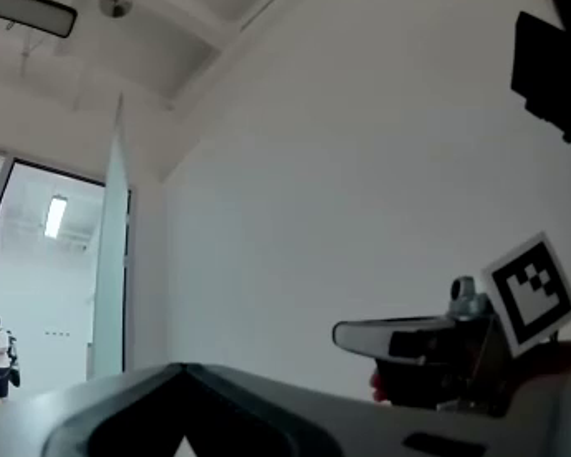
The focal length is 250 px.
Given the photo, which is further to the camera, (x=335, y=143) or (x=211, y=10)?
(x=211, y=10)

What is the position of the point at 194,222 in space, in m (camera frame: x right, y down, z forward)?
(-0.539, -0.039, 1.437)

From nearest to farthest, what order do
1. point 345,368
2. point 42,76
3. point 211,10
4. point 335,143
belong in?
point 345,368, point 335,143, point 42,76, point 211,10

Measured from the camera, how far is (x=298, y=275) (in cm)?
94.8

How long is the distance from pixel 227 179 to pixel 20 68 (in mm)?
2018

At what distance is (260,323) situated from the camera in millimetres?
983

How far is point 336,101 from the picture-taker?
101.1 centimetres

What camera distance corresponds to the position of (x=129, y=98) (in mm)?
1964

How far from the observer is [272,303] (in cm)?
98.0

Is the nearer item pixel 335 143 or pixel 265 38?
pixel 335 143

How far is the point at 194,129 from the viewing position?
201.2 centimetres

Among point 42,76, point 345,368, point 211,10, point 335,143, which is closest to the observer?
point 345,368

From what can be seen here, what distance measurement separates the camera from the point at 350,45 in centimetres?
103.0

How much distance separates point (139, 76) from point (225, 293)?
2402mm

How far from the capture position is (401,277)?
74.0 centimetres

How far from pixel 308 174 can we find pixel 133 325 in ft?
4.144

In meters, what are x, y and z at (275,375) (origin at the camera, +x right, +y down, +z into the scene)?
(-0.007, 0.549, 0.882)

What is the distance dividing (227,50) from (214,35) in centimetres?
16.9

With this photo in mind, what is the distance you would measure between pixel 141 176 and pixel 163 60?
4.305ft

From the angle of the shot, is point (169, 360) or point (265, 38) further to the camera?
point (265, 38)

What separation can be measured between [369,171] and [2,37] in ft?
9.852

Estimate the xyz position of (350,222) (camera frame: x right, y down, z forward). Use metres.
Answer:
(0.216, -0.020, 0.879)

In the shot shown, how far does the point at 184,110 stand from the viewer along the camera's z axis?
2.217 meters
